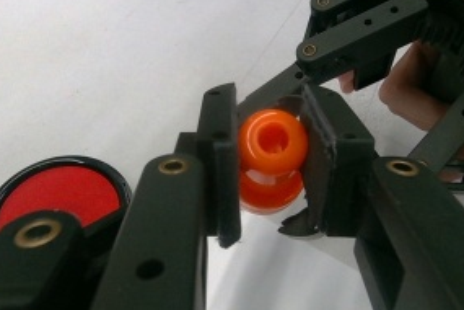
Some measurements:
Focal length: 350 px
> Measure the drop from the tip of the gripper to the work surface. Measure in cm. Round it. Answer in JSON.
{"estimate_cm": 10}
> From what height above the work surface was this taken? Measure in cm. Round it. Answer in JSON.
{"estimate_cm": 18}
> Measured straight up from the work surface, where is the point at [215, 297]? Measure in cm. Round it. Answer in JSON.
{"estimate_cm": 0}
